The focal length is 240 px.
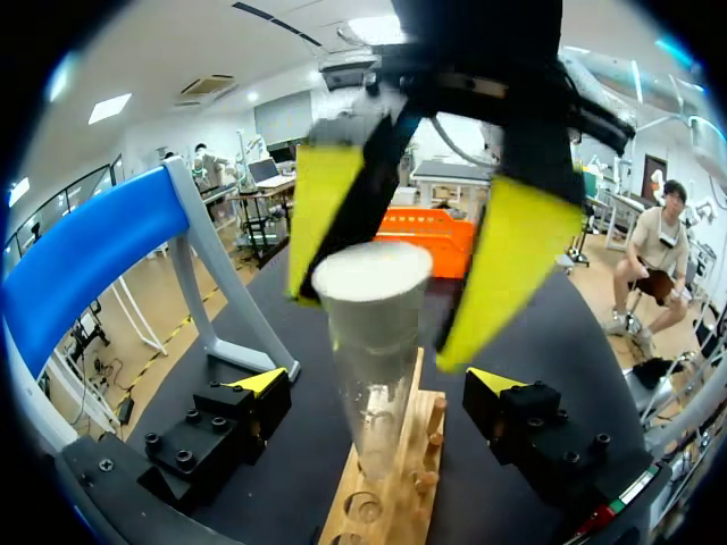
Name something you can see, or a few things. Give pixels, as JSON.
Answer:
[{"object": "tube", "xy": [369, 397]}, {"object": "stopper", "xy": [374, 290]}]

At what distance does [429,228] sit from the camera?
0.514m

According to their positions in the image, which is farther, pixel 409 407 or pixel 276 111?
pixel 276 111

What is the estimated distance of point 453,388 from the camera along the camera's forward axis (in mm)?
248

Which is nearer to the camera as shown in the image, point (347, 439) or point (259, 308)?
point (347, 439)

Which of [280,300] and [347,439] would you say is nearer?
[347,439]

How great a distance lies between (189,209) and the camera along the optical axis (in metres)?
0.158

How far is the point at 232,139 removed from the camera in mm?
4145

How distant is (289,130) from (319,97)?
1109 mm

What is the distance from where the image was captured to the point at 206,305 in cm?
169.1

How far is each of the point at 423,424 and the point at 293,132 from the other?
20.349ft

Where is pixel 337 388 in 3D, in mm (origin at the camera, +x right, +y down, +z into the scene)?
(-43, 121, 259)

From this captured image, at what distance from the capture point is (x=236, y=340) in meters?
0.325

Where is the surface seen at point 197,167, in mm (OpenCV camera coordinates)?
(-1933, -1268, 1860)

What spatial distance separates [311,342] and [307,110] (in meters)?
5.940

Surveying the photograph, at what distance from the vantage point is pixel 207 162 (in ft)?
6.235

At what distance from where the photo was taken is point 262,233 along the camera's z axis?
191.0 centimetres

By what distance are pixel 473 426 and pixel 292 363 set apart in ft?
0.713
